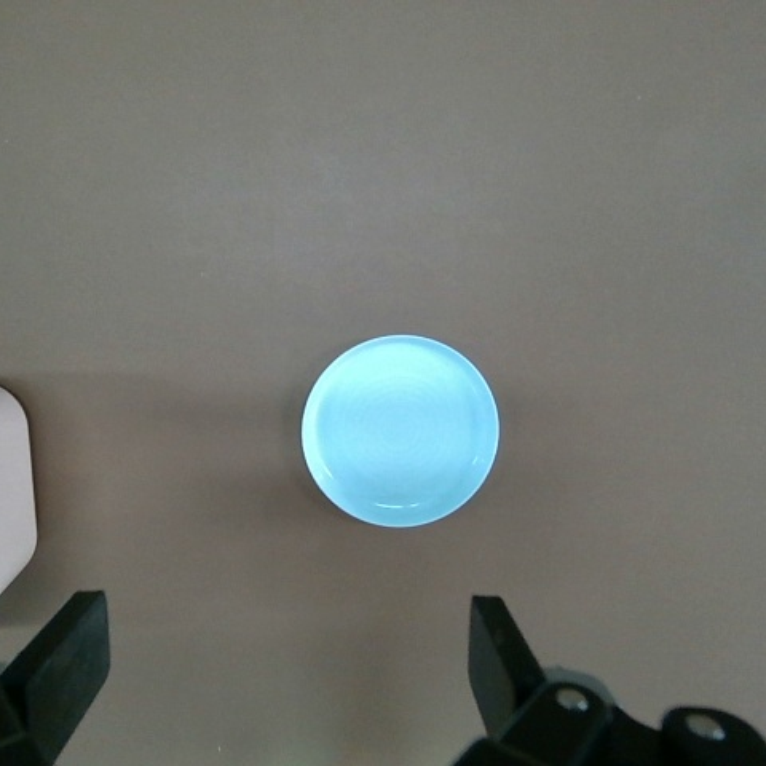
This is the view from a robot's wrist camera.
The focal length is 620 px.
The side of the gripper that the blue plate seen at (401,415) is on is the right.
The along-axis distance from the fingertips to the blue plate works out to 42.8 cm.
